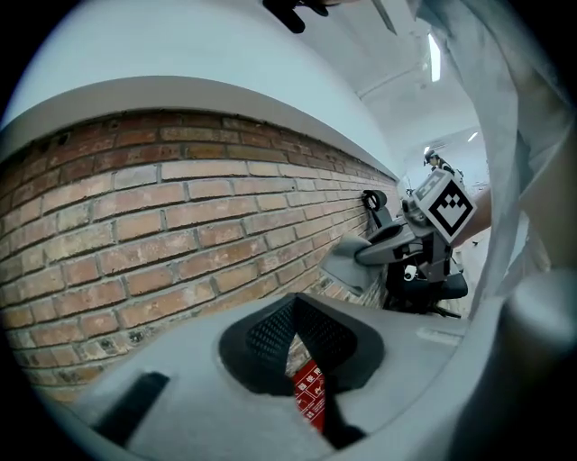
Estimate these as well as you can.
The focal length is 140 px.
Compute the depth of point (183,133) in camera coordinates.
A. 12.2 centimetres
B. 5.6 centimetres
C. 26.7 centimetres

C

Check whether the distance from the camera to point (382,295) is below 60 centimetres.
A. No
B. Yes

A

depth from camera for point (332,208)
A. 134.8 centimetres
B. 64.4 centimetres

B

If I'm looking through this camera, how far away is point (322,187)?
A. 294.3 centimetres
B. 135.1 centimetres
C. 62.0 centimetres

C

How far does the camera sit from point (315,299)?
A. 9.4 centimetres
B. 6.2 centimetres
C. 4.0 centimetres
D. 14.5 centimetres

A

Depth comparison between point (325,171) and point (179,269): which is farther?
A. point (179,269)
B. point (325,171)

B

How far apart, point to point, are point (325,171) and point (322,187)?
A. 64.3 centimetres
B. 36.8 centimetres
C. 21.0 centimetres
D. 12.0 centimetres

D

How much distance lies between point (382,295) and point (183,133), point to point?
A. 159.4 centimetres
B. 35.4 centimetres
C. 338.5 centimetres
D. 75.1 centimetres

A

